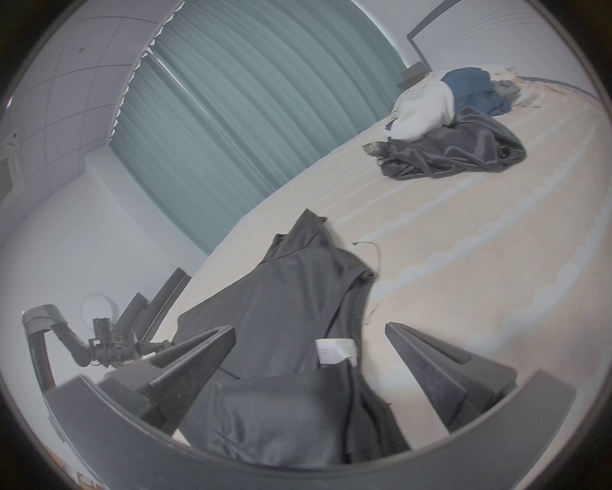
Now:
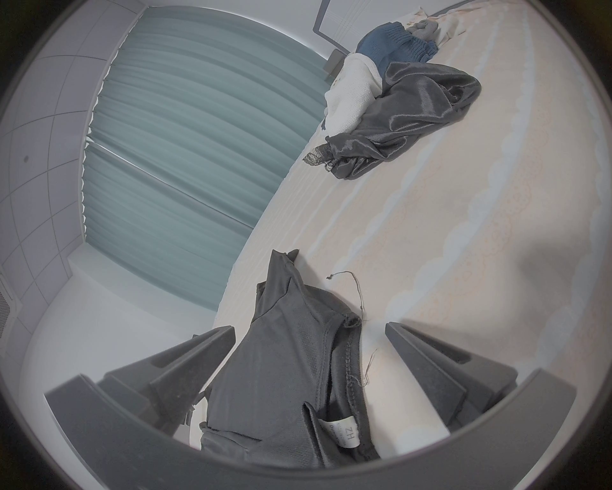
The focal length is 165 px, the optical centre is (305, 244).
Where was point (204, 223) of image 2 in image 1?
[229, 168]
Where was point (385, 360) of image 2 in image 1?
[388, 309]
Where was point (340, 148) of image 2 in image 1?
[398, 151]
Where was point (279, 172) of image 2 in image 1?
[319, 149]
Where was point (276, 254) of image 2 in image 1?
[309, 213]
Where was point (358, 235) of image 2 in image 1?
[389, 220]
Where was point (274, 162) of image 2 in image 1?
[317, 138]
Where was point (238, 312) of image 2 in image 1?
[240, 256]
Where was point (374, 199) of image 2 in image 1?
[411, 200]
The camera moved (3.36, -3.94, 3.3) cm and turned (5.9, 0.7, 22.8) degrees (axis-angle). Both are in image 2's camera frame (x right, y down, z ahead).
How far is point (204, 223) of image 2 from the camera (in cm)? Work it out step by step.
Same point in image 1: (229, 168)
Lens distortion: too large to triangulate
Depth by eye ≈ 154.0 cm
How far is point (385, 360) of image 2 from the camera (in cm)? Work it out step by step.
Same point in image 1: (388, 309)
Lens distortion: too large to triangulate
Depth by eye ≈ 8.7 cm
